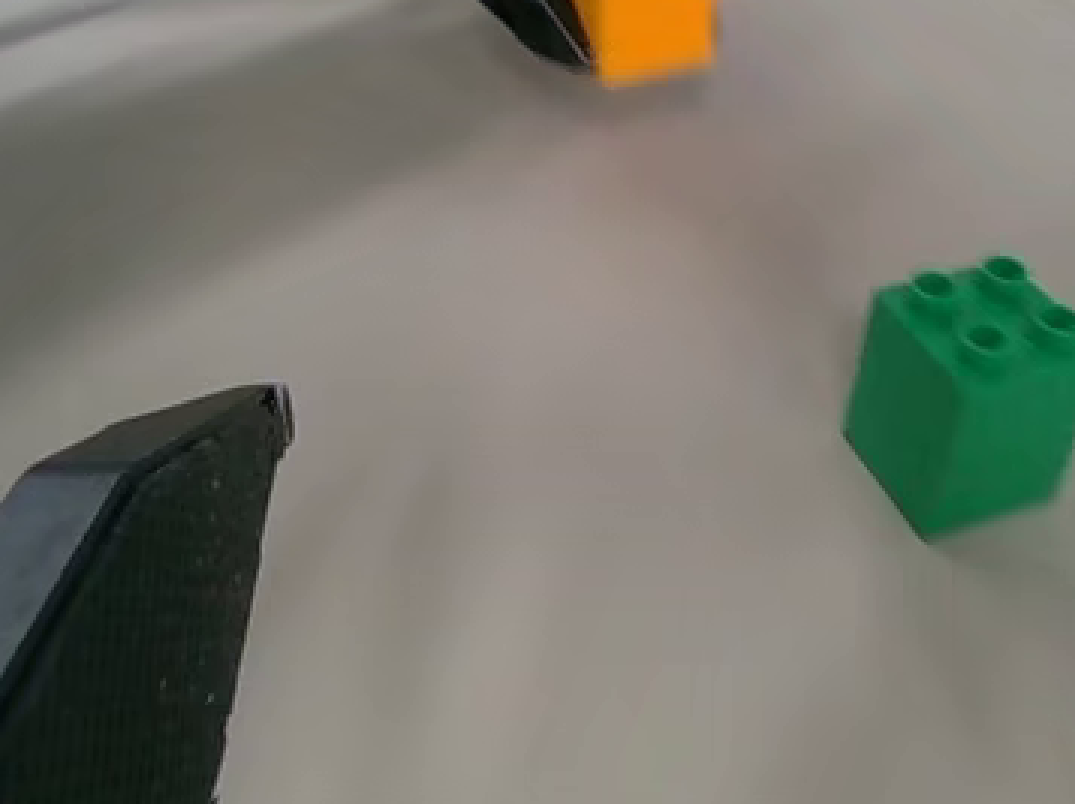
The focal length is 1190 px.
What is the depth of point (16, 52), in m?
0.37
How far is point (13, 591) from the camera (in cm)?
6.4
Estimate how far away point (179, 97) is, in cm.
34.9
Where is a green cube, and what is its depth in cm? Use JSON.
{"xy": [980, 371], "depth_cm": 20.4}
